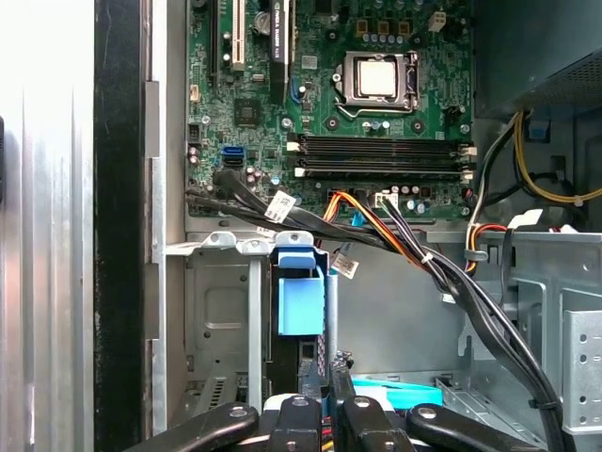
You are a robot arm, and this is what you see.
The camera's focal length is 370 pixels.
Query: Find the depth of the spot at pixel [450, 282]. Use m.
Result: It's about 0.263m away.
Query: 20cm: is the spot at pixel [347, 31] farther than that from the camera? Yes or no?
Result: Yes.
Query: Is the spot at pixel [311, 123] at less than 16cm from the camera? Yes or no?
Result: No.
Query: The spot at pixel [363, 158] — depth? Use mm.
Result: Roughly 309mm from the viewpoint.
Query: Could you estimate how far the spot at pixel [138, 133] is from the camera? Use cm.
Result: Roughly 14.7cm.
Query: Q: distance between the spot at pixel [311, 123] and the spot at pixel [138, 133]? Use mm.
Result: I'd say 188mm.
